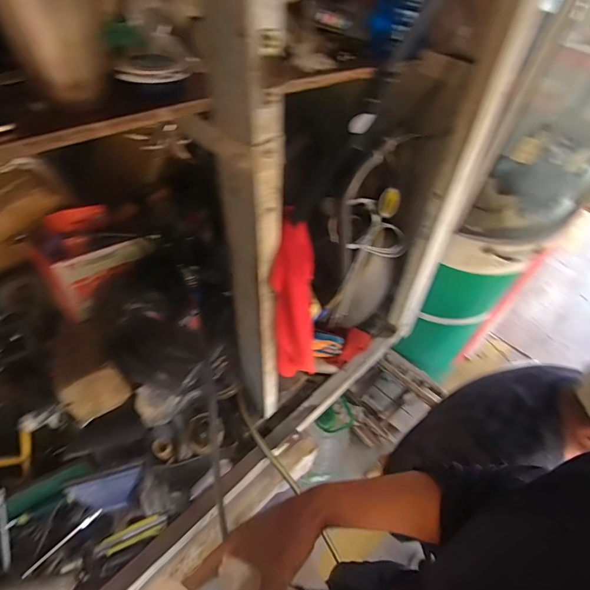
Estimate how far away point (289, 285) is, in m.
0.643
